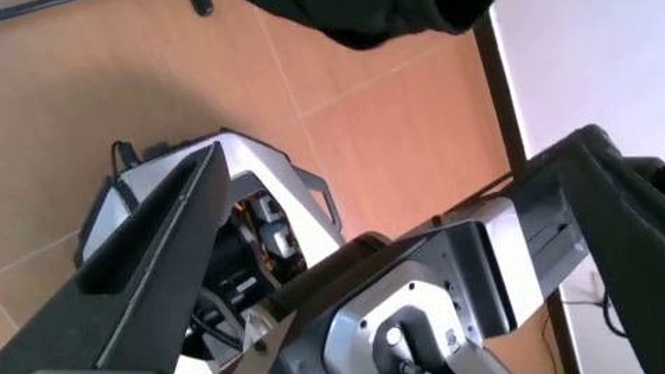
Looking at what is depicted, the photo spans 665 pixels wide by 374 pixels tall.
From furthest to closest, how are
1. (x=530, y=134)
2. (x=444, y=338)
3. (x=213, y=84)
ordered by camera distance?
(x=530, y=134), (x=213, y=84), (x=444, y=338)

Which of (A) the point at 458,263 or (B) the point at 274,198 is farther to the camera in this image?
(B) the point at 274,198

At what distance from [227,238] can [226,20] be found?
599 millimetres

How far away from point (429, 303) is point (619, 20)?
4.272 feet

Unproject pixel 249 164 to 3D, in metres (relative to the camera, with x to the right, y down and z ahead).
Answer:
(-0.183, -0.051, 1.034)

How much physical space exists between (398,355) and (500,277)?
0.140 m

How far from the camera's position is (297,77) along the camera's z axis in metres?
1.367

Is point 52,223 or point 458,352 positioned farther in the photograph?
point 52,223

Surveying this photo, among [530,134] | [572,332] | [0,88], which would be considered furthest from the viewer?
[572,332]

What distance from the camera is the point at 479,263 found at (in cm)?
48.1

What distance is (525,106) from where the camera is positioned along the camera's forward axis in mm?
1689

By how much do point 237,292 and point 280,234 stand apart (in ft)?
0.638

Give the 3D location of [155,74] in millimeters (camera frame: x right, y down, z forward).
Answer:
(-444, -285, 1170)

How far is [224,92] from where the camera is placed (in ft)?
4.139

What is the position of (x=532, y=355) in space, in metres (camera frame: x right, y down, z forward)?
(0.967, 0.815, 2.149)

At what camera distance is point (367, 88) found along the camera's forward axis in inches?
58.99

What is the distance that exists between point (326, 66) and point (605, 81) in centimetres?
90.7

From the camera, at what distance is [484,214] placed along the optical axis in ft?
1.543

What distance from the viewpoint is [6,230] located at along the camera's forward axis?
1.044 metres

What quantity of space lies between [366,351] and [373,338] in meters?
0.013

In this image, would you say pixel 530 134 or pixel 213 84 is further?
pixel 530 134

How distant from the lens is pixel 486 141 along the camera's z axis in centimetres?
180.5

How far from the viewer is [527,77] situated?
63.93 inches
